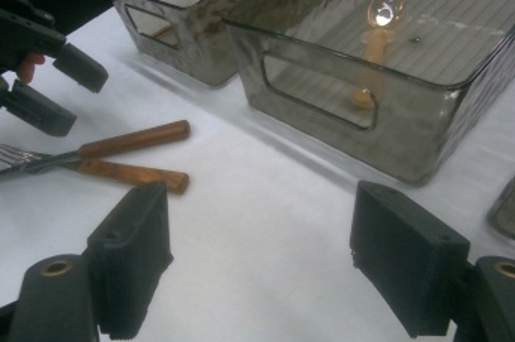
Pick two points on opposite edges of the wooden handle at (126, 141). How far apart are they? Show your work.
Actual size: about 9.9 cm
Endpoints: (78, 153), (189, 127)
Size in pixels = sqrt((189 - 78)^2 + (153 - 127)^2) = 114 px
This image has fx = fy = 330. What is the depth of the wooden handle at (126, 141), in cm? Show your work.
Distance = focal length * actual size / size in pixels = 330 * 9.9 / 114 = 28.7 cm
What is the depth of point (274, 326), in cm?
17.0
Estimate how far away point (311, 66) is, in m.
0.19
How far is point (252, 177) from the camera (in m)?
0.23
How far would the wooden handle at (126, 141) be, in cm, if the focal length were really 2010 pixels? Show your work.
Distance = focal length * actual size / size in pixels = 2010 * 9.9 / 114 = 174.6 cm
